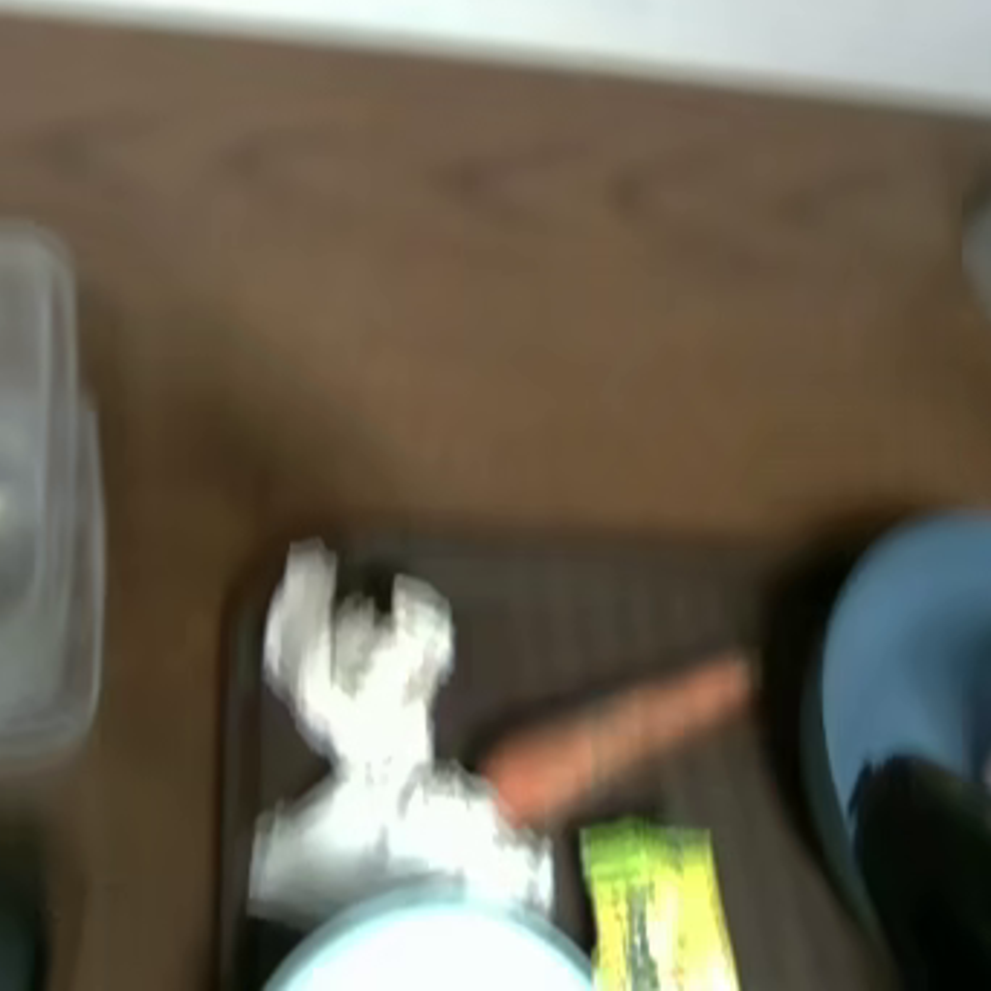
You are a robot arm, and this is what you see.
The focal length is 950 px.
the yellow-green snack packet distance (gripper tips) (centimeters): 26.9
